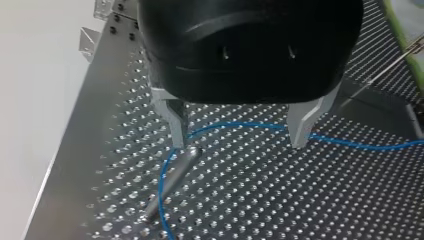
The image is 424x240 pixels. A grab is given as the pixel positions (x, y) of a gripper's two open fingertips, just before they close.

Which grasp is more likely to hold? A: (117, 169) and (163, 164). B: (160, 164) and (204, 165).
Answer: B

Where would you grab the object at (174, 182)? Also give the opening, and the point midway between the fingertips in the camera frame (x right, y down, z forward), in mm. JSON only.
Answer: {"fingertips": [[164, 170], [203, 170]], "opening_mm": 34, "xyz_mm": [-26, 34, 250]}

